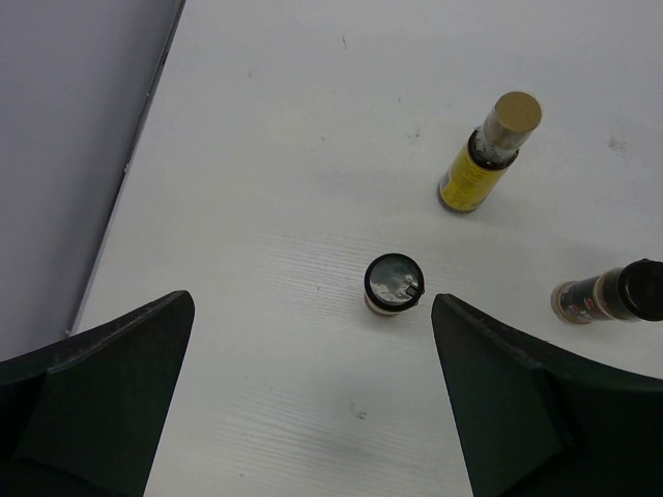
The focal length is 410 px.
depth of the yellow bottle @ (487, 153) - 277 millimetres
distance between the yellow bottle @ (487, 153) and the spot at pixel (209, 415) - 317 millimetres
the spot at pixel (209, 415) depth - 364 millimetres
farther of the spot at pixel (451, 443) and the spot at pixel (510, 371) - the spot at pixel (451, 443)
